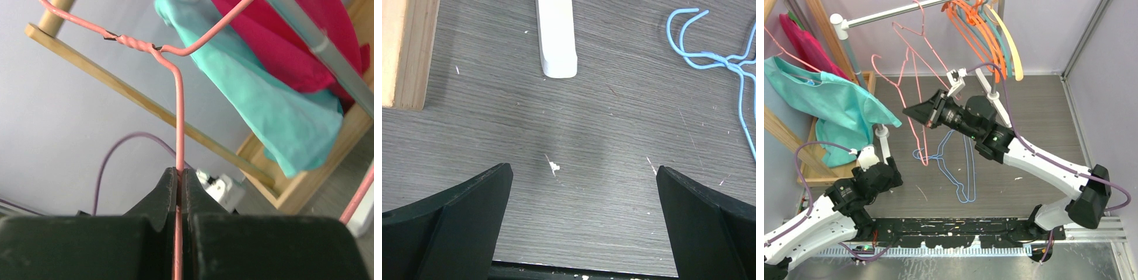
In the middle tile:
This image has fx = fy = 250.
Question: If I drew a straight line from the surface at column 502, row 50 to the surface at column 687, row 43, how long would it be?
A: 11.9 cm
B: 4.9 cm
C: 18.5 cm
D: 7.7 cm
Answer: C

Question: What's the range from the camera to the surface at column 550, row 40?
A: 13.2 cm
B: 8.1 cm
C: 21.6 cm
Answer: C

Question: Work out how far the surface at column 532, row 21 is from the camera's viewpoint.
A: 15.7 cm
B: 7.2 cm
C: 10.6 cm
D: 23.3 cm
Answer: D

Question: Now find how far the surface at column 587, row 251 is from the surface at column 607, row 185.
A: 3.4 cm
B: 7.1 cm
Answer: B

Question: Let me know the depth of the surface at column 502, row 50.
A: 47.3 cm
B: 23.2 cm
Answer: B

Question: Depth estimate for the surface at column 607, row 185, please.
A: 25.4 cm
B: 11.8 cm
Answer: A

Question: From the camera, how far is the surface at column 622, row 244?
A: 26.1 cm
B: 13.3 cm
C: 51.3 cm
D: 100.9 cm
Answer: A

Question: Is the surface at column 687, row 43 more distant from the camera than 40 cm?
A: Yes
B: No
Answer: B

